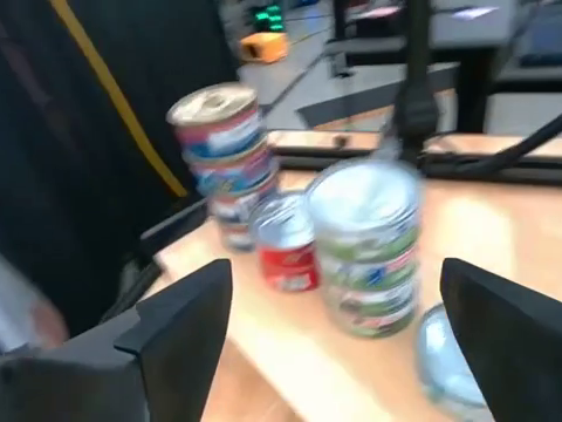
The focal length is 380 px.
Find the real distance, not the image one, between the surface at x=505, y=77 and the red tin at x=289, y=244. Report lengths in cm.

84.7 centimeters or so.

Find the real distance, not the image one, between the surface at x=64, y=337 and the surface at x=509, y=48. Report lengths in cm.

174.3 centimeters or so.

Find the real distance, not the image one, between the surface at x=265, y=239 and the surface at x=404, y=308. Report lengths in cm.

14.0 centimeters or so.

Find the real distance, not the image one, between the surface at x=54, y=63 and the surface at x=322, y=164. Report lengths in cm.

144.0 centimeters or so.

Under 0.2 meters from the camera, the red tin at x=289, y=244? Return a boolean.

false

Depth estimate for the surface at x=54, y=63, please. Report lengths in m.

That's 1.660 meters.

